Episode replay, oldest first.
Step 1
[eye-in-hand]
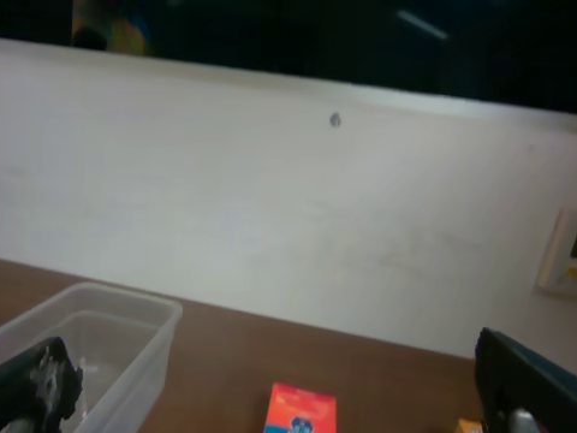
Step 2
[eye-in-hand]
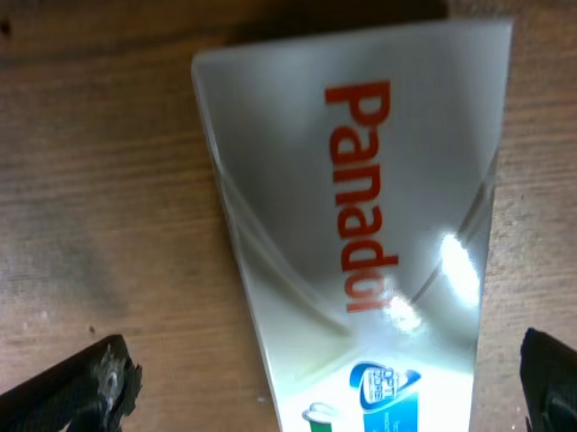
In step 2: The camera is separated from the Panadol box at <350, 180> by 7 cm.
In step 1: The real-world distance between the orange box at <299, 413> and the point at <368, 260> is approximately 30 cm.
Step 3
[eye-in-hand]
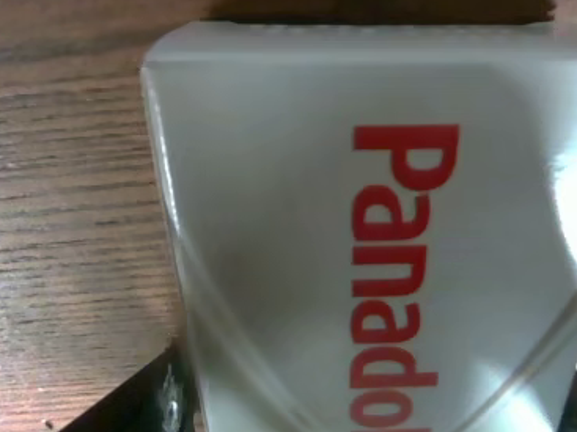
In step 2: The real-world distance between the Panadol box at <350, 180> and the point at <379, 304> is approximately 3 cm.
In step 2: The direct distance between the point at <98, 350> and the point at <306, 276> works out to 5 cm.
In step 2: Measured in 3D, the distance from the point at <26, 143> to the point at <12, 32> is 2 cm.
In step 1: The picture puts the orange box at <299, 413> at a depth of 39 cm.
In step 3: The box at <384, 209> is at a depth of 6 cm.
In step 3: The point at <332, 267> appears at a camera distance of 6 cm.
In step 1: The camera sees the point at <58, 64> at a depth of 61 cm.
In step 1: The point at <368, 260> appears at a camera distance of 63 cm.
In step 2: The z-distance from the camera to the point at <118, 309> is 11 cm.
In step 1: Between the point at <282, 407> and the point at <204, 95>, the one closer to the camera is the point at <282, 407>.
